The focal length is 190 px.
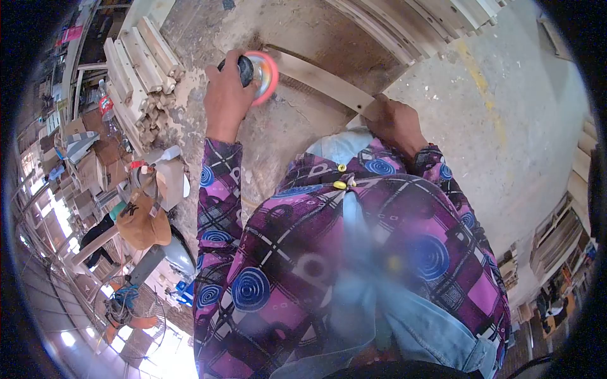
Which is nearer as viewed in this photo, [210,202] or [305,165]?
[210,202]

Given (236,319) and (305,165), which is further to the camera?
(305,165)

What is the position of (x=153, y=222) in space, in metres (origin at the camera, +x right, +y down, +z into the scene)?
(-0.539, 0.102, 0.513)

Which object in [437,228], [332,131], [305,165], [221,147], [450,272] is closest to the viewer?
[450,272]

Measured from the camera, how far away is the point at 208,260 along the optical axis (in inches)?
10.08

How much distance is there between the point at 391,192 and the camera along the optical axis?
167 millimetres

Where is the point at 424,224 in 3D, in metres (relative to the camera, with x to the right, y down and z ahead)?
(0.100, 0.027, 0.142)

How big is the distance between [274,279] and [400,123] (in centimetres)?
29.7

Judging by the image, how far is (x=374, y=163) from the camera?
28.3 cm

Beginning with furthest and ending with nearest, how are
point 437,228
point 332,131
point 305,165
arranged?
point 332,131 → point 305,165 → point 437,228

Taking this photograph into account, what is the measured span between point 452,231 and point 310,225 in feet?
0.43

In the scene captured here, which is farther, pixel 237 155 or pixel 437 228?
pixel 237 155

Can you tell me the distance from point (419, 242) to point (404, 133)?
0.703 ft

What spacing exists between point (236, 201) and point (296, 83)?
0.841ft

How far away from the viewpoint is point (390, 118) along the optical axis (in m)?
0.29

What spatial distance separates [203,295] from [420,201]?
27.4 cm

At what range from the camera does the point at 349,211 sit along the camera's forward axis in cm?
16.5

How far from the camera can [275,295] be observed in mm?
141

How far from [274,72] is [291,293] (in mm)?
360

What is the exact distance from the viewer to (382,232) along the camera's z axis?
146mm

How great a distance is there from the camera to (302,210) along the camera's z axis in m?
0.18

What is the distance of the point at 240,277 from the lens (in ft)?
0.53

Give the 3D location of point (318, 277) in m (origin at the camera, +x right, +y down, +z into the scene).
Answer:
(0.008, 0.065, 0.138)
